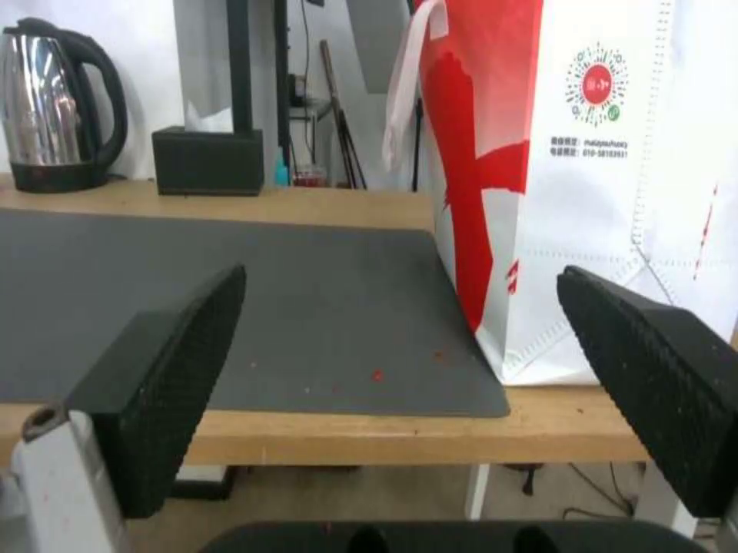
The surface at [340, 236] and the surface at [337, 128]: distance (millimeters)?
2387 millimeters
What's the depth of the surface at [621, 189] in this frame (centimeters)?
28.5 centimeters
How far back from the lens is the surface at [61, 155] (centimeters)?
72.7 centimeters
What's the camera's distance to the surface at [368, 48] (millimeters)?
1909 millimeters
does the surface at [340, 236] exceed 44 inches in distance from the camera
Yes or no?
no
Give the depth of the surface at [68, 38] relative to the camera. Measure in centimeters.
71.3 centimeters
